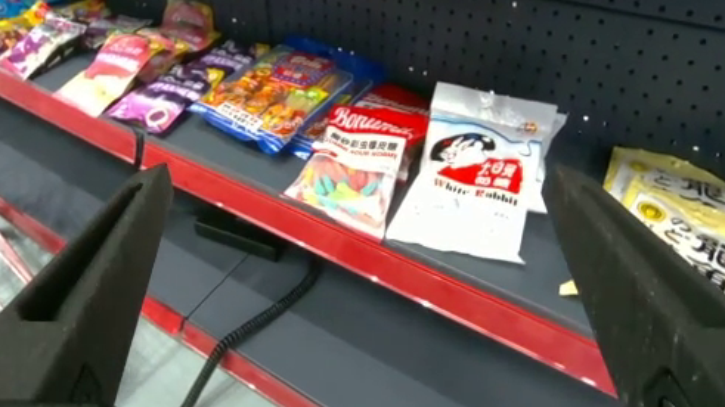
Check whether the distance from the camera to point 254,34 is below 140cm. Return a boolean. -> True
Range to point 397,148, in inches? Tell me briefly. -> The depth of point 397,148 is 22.0in.
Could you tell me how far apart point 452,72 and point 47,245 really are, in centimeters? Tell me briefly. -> Going straight from point 452,72 to point 47,245 covers 94.8cm.
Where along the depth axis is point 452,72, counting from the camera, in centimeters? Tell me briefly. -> Point 452,72 lies at roughly 69.5cm from the camera.
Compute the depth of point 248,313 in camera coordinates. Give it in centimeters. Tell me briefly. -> In camera coordinates, point 248,313 has a depth of 90.8cm.
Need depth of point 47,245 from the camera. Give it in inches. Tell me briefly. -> Looking through the camera, point 47,245 is about 41.1in away.
